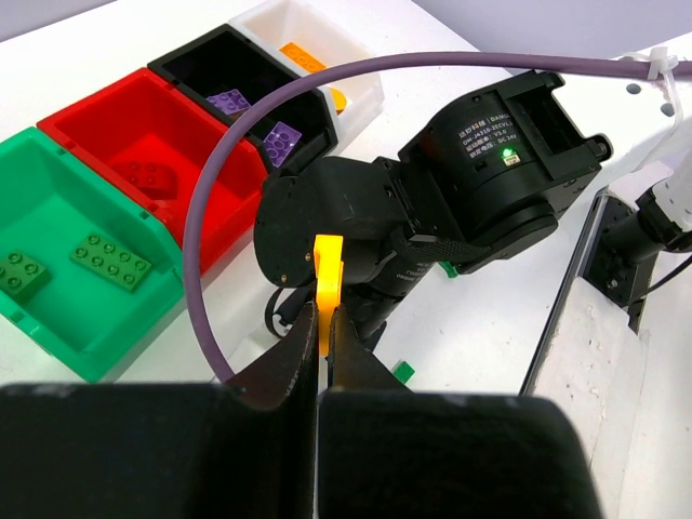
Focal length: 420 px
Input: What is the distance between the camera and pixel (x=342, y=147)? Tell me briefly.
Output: Approximately 55.2 cm.
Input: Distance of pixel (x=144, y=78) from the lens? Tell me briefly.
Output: Estimated at 41.0 cm.
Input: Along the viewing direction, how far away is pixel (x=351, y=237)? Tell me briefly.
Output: Estimated at 20.1 cm.
